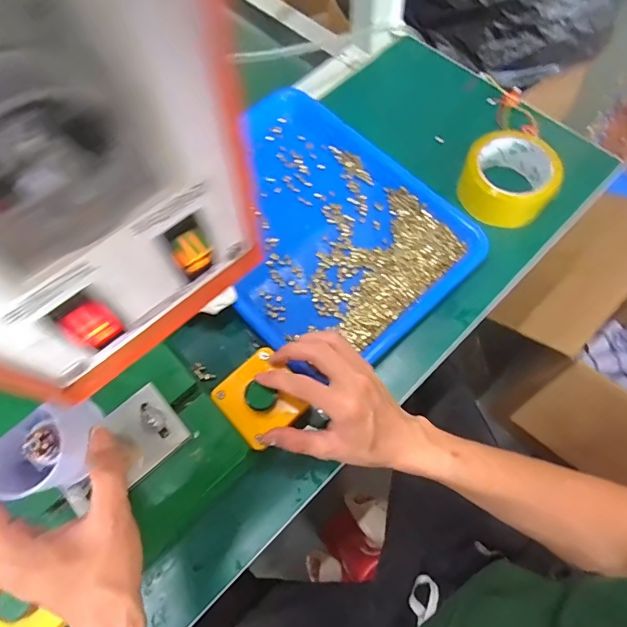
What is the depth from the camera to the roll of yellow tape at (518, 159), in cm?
48.8
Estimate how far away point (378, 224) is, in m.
0.480
